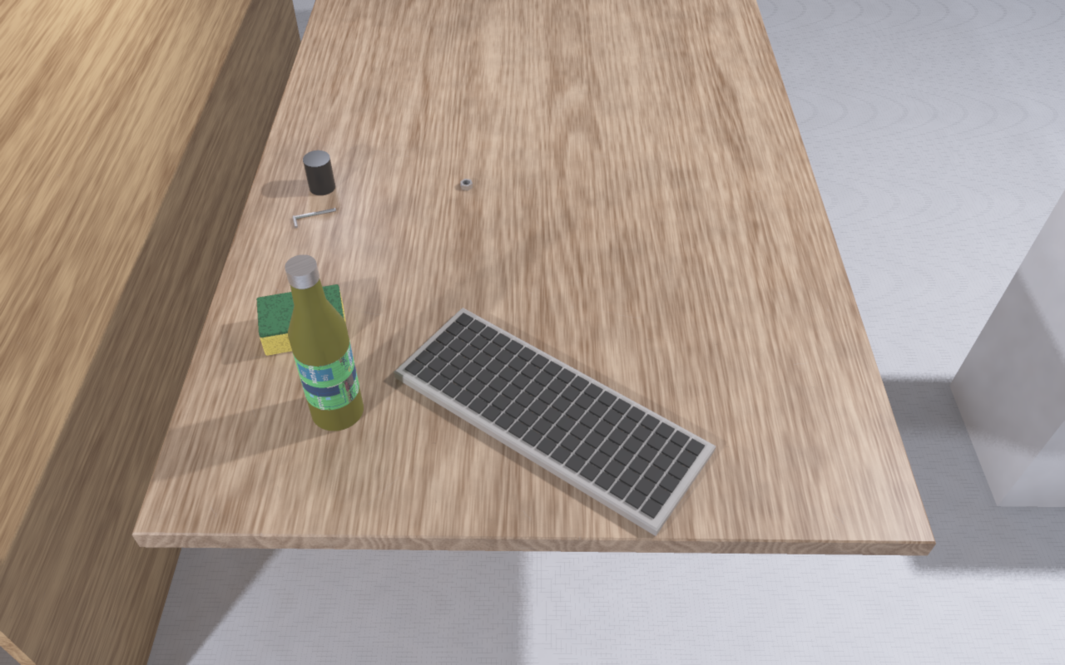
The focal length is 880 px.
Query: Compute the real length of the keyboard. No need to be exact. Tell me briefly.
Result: 14 in or so.
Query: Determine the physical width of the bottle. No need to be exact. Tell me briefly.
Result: It measures about 2 in.
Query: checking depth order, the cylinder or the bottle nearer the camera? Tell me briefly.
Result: Should be the bottle.
